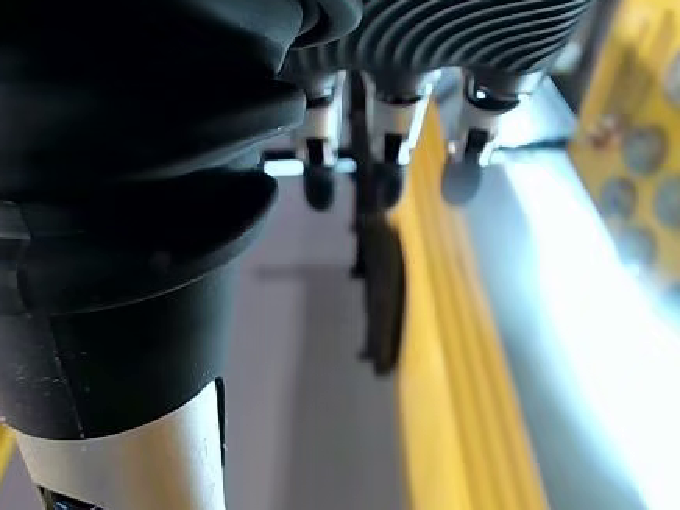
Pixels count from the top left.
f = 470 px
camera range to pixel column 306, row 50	3.9 in
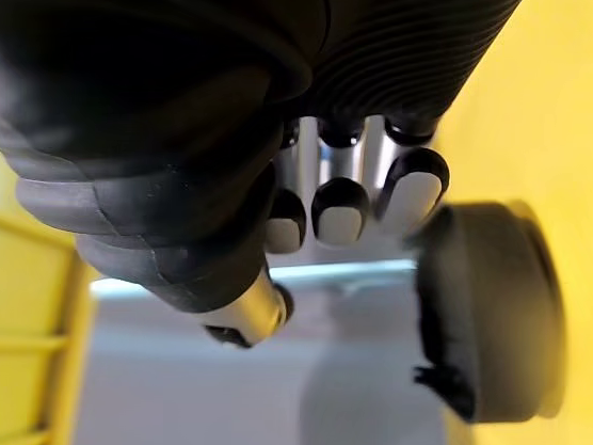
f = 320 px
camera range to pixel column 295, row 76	2.5 in
